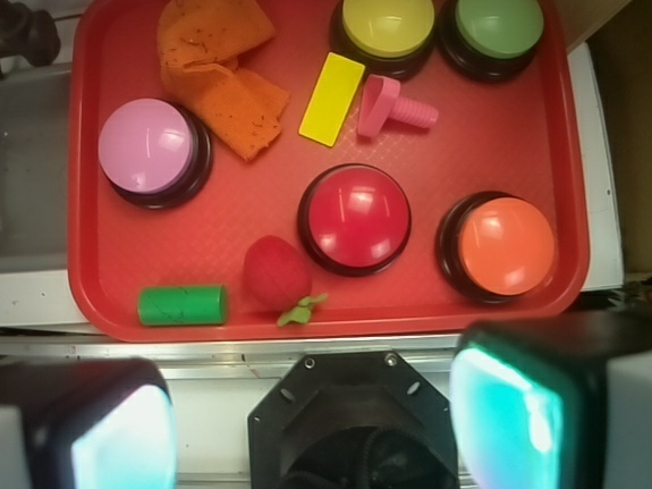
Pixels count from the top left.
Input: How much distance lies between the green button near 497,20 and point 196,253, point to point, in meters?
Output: About 0.300 metres.
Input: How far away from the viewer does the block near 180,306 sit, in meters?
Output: Roughly 0.267 metres.
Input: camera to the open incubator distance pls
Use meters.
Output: I can't tell, because I don't see any open incubator.
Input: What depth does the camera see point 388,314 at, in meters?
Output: Roughly 0.291 metres from the viewpoint.
